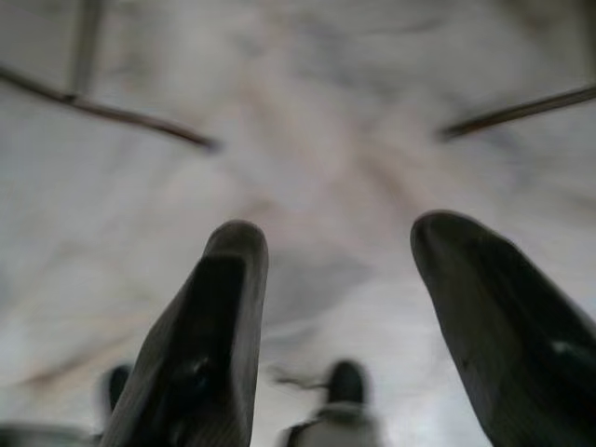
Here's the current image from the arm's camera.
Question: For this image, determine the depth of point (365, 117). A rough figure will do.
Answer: 31 inches

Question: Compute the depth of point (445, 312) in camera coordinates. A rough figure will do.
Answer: 3 inches

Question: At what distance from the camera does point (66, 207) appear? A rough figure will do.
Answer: 31 inches

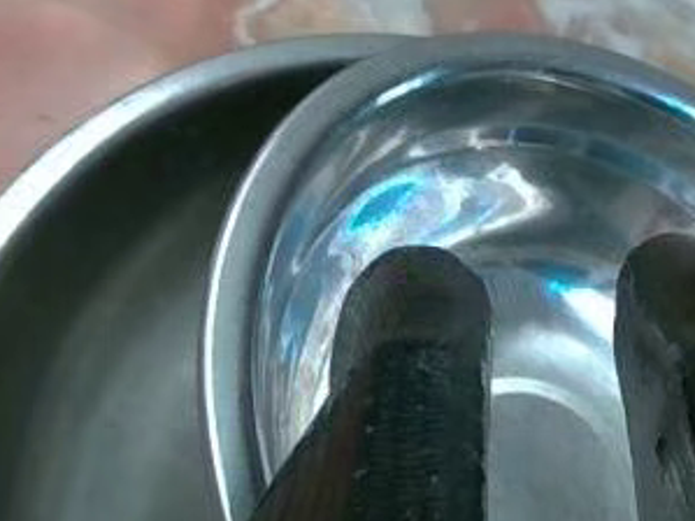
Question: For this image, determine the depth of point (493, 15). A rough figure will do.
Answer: 10 inches

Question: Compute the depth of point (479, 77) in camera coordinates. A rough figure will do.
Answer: 6 inches

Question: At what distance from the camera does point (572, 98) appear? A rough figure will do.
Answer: 7 inches

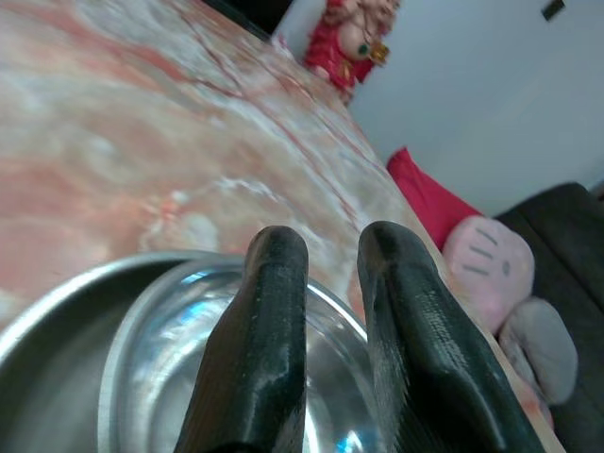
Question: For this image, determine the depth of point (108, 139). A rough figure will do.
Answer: 11 inches

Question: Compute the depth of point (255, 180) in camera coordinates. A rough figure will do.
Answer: 14 inches

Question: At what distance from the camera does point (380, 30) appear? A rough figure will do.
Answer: 47 inches

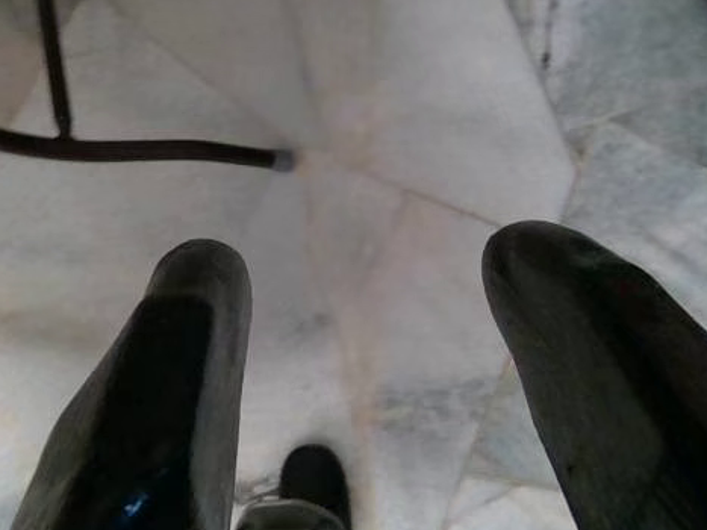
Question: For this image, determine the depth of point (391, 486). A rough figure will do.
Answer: 25 inches

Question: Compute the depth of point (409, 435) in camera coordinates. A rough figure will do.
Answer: 25 inches

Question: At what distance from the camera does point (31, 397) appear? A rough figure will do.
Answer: 25 inches

